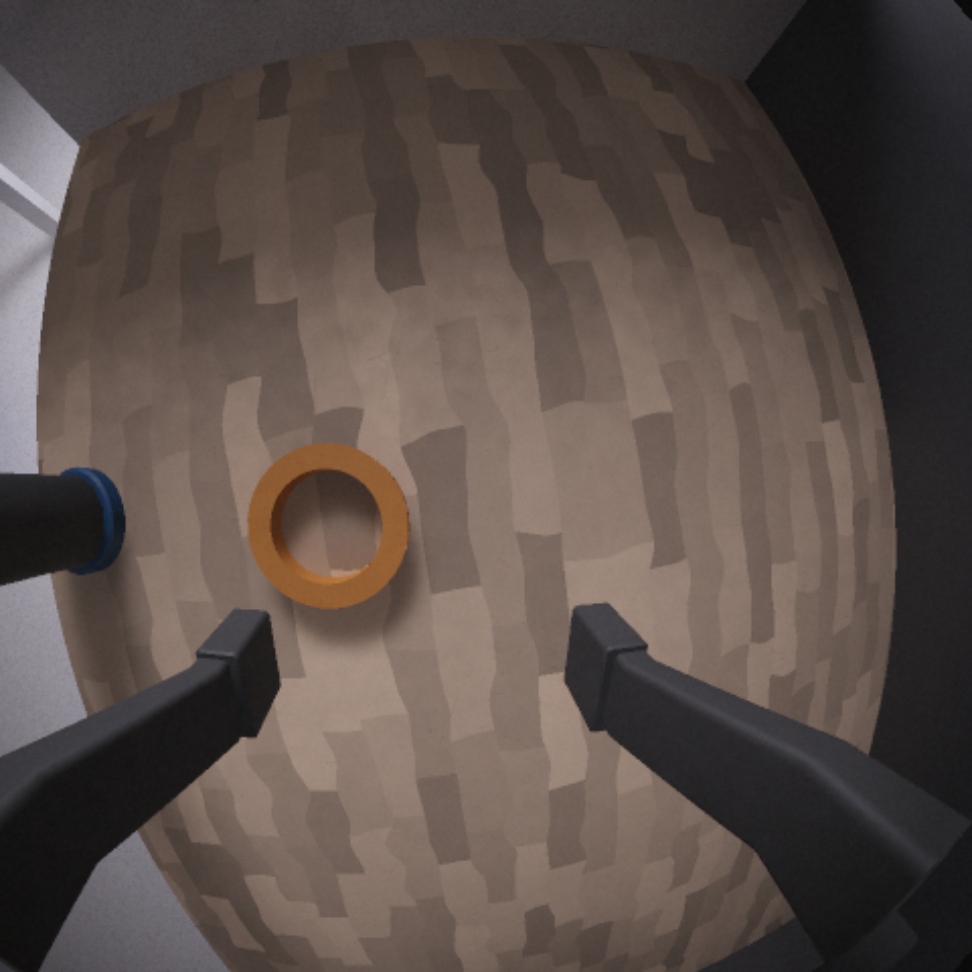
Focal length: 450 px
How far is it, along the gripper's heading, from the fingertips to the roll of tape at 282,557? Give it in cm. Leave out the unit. 20
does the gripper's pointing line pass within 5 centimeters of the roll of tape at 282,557 no
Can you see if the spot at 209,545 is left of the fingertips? yes
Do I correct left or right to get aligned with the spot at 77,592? left
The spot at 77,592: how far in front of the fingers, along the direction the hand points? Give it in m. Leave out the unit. 0.21
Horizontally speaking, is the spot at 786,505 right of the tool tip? yes
